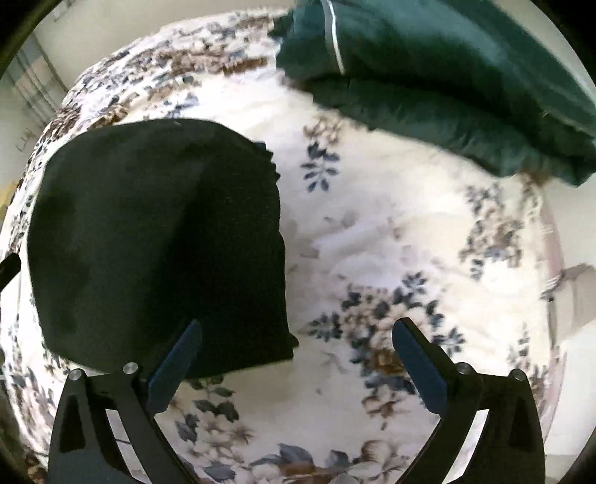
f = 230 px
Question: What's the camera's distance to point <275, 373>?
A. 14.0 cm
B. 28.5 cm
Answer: B. 28.5 cm

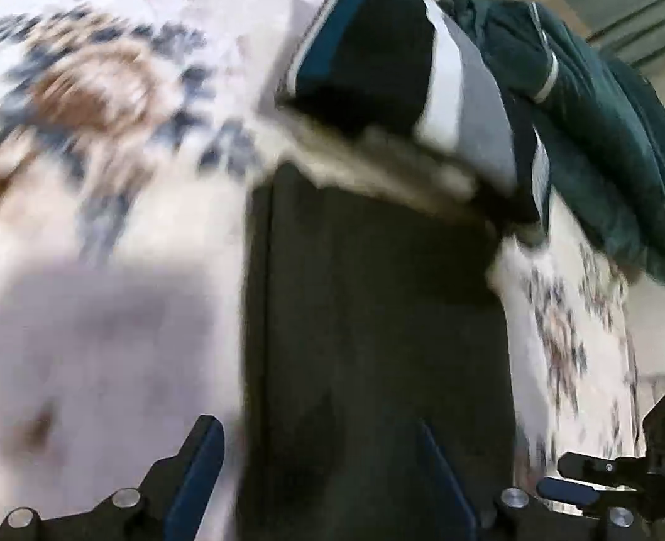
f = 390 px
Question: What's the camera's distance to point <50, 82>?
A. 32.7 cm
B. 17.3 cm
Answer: B. 17.3 cm

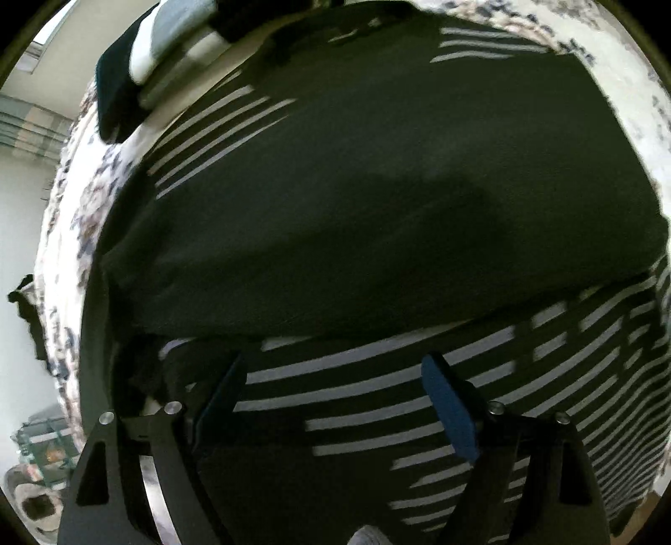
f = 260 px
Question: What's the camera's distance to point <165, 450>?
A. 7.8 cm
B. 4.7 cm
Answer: B. 4.7 cm

